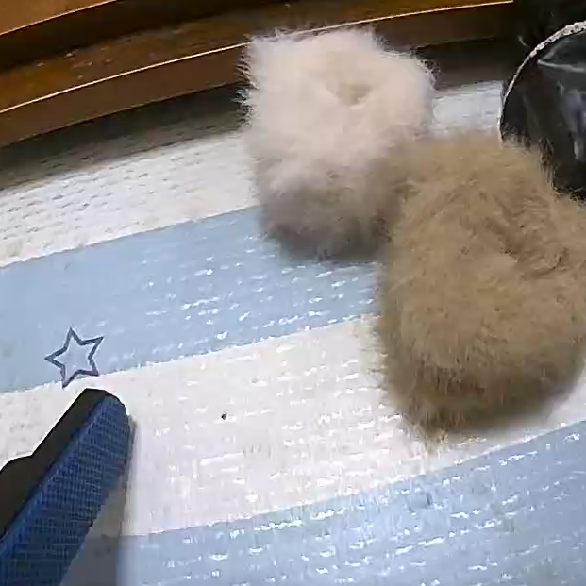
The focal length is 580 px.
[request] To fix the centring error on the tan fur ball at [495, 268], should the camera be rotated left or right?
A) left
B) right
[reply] B
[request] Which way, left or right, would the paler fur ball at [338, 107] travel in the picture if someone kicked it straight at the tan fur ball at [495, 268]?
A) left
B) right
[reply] B
